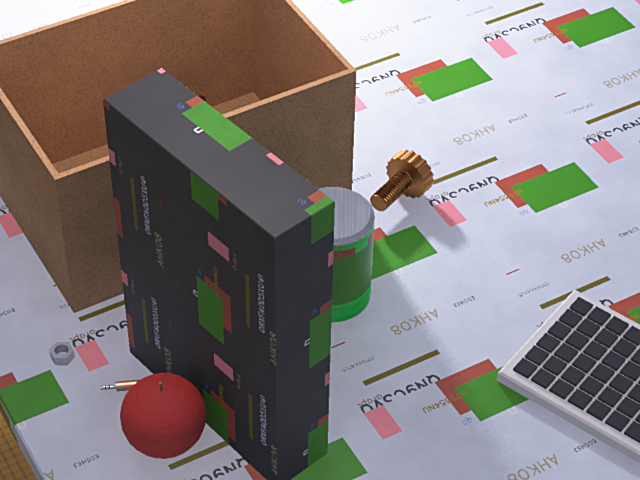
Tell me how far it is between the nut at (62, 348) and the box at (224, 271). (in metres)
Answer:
0.3 m.
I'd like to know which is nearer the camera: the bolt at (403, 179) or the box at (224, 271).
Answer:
The box.
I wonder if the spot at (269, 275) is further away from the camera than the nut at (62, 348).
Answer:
No.
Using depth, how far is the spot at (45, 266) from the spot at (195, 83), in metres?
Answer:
0.3 m.
